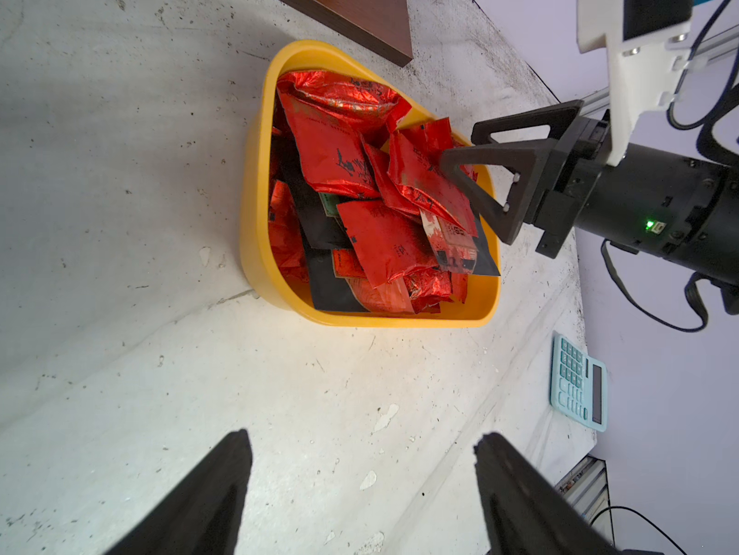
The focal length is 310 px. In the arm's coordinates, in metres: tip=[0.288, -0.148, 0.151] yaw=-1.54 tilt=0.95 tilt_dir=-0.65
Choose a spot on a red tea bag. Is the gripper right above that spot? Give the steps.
Red tea bag: pixel (389, 241)
Where the gripper would land: (226, 397)
Error right in the image: about 0.072 m
Error up in the image: about 0.092 m
Image right, in the arm's axes = (cos(yaw), sin(yaw)) = (cos(-1.54), sin(-1.54)) = (0.031, -1.000)
Image up, in the arm's axes = (-sin(yaw), cos(yaw)) = (1.000, 0.031)
Move = error right * image right + error up * image up = 0.072 * (0.031, -1.000) + 0.092 * (1.000, 0.031) = (0.094, -0.069) m
Goal = tip + move = (0.288, -0.148) + (0.094, -0.069) = (0.382, -0.217) m
Length of the move = sqrt(0.094^2 + (-0.069)^2) = 0.117 m
Lined up (within 0.02 m)? 0.117 >= 0.02, so no
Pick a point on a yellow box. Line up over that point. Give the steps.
Yellow box: pixel (306, 54)
Where the gripper would land: (226, 397)
Error right in the image: about 0.007 m
Error up in the image: about 0.187 m
Image right, in the arm's axes = (cos(yaw), sin(yaw)) = (cos(-1.54), sin(-1.54)) = (0.031, -1.000)
Image up, in the arm's axes = (-sin(yaw), cos(yaw)) = (1.000, 0.031)
Move = error right * image right + error up * image up = 0.007 * (0.031, -1.000) + 0.187 * (1.000, 0.031) = (0.187, -0.001) m
Goal = tip + move = (0.288, -0.148) + (0.187, -0.001) = (0.475, -0.149) m
Length of the move = sqrt(0.187^2 + (-0.001)^2) = 0.187 m
Lined up to begin with (within 0.02 m)? 0.187 >= 0.02, so no
